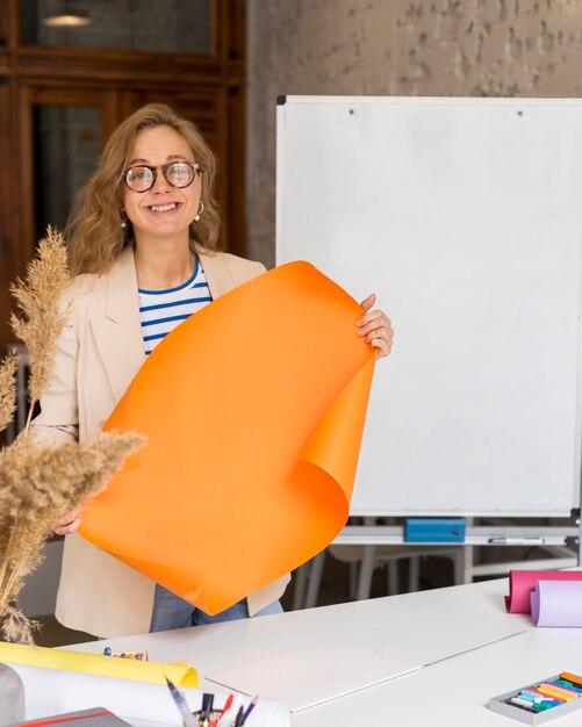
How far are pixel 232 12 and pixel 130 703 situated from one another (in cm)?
563

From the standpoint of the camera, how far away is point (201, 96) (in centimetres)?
622

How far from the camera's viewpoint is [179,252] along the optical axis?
83.7 inches

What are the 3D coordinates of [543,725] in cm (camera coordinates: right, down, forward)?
(35, 51, 140)

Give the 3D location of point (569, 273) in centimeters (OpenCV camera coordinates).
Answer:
(77, -25, 277)

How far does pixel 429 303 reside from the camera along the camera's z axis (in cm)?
279

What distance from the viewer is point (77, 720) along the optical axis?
42.6 inches

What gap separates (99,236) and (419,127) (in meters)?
1.05

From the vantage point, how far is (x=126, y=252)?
2170 millimetres

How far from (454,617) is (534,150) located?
1.42 meters

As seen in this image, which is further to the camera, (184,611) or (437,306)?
(437,306)

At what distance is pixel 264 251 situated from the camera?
6035 millimetres

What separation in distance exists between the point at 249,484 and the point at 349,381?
0.29 m

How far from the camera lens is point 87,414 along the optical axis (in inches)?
81.0

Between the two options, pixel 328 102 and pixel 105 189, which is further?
pixel 328 102

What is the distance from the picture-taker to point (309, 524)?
71.2 inches

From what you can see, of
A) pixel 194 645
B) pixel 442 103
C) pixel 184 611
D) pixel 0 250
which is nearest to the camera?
pixel 194 645

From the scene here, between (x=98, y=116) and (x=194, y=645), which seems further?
(x=98, y=116)

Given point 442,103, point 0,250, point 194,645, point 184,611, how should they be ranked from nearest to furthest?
1. point 194,645
2. point 184,611
3. point 442,103
4. point 0,250

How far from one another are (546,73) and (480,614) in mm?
2018

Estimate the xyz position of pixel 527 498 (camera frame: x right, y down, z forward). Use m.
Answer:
(0.66, 0.38, 2.79)

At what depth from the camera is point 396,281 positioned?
278cm

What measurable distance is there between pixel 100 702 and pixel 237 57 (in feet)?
18.2
